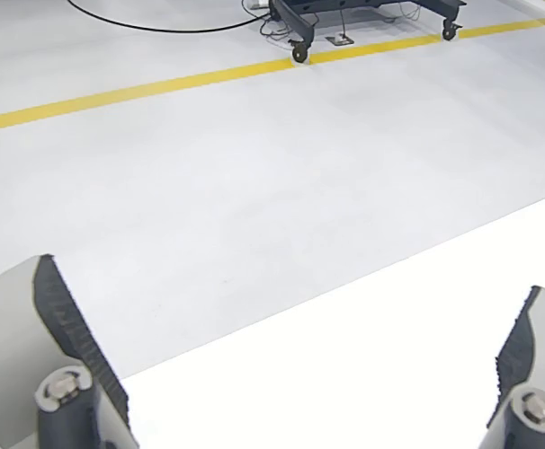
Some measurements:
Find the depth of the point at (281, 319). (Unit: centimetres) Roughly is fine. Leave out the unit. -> 38
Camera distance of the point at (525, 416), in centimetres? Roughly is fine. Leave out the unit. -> 7
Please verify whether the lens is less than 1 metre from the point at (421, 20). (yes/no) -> No
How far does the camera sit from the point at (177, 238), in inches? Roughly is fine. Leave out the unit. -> 51
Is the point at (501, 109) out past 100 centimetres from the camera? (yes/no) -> Yes
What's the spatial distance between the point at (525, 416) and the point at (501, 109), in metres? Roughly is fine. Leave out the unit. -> 2.22
